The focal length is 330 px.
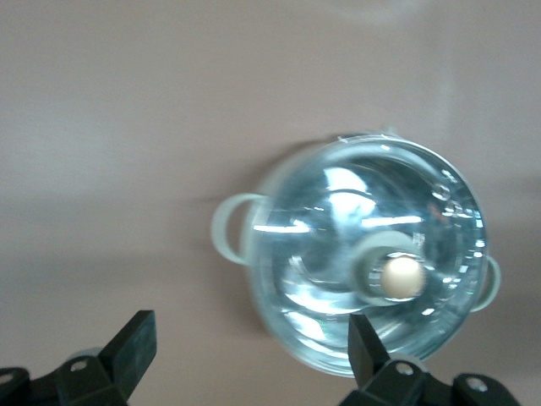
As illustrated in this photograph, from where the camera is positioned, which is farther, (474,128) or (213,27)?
(474,128)

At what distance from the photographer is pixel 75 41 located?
1.293 feet

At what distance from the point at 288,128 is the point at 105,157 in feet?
0.776

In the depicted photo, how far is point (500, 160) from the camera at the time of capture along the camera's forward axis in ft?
1.536

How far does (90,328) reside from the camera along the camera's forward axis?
1.411 feet

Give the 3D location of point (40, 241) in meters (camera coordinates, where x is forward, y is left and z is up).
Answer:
(0.412, 0.296, -0.044)

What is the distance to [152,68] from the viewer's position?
0.407 meters

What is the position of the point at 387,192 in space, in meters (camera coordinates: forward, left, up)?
(0.334, -0.117, 0.015)

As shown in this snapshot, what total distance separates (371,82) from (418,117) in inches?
3.26

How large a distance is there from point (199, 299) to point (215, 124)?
0.233 m

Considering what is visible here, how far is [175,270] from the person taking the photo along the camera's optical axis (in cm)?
43.4

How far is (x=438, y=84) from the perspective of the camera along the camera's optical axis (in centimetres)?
44.7

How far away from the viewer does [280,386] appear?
467 millimetres

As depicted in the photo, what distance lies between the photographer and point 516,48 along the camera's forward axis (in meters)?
0.454

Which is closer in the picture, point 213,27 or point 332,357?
point 332,357

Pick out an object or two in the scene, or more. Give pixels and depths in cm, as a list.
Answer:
- pot (371, 271): 26.7 cm

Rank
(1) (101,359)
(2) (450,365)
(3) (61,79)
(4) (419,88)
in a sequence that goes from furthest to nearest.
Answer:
(2) (450,365), (4) (419,88), (3) (61,79), (1) (101,359)

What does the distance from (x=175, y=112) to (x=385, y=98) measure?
0.278 meters
